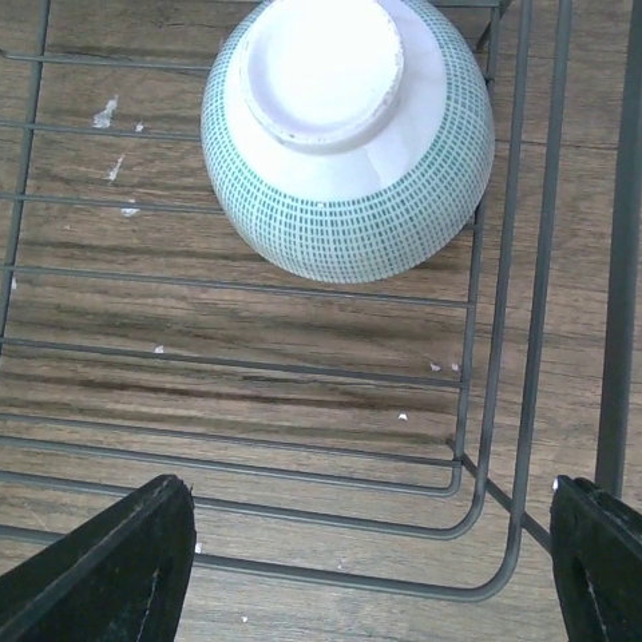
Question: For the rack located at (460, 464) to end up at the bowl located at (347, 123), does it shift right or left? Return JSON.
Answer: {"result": "left"}

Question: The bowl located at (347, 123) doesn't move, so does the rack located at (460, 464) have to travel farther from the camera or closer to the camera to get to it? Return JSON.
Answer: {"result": "closer"}

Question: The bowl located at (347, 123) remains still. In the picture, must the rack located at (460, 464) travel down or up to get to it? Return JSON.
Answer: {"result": "up"}

